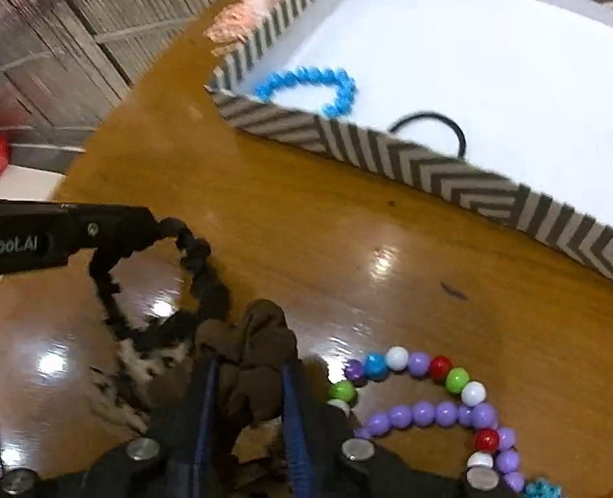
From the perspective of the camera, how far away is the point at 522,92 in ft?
0.693

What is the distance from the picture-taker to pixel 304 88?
0.834ft

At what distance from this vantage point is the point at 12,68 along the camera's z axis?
1.265 metres

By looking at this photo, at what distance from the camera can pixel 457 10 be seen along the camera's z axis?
26.0 cm

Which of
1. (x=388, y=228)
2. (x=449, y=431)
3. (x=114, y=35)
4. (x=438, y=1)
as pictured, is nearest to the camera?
(x=449, y=431)

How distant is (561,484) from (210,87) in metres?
0.269

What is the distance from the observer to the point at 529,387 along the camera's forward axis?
14.3cm

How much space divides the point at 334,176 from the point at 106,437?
181 millimetres

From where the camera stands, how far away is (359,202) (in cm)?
20.7

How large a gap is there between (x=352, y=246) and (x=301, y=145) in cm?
6.8

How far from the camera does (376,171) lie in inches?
8.18

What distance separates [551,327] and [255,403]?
0.128 m

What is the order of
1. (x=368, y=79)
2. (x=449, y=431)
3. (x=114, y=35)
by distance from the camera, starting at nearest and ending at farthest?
1. (x=449, y=431)
2. (x=368, y=79)
3. (x=114, y=35)

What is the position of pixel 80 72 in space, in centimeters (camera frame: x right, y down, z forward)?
(-76.7, -63.6, 118.7)

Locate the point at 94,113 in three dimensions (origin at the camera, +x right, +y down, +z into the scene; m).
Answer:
(-0.830, -0.556, 1.421)

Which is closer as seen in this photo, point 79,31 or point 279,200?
point 279,200

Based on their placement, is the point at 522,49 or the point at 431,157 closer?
the point at 431,157

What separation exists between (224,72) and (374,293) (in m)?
0.159

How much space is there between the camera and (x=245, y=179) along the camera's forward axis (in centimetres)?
23.3

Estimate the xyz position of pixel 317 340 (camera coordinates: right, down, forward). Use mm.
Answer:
(5, 40, 176)

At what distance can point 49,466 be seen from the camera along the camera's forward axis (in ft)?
0.557

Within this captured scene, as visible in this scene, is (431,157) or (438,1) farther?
(438,1)

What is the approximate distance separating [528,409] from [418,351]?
0.178ft
